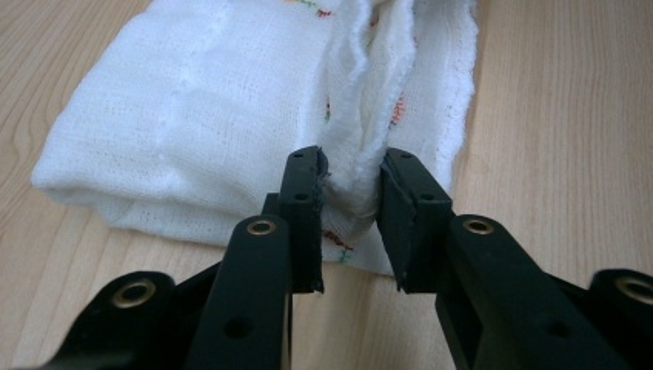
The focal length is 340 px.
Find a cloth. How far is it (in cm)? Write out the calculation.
Position in the image: (227, 82)
Edge pixels: (84, 79), (461, 142)
Span in the image = sqrt((461 - 84)^2 + (142 - 79)^2) = 382 px
Physical span ≈ 14.9 cm
Depth = focal length * physical span / span in the image = 340 * 14.9 / 382 = 13.3 cm
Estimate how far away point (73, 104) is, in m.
0.12
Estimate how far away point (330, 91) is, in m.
0.11
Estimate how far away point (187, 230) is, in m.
0.13
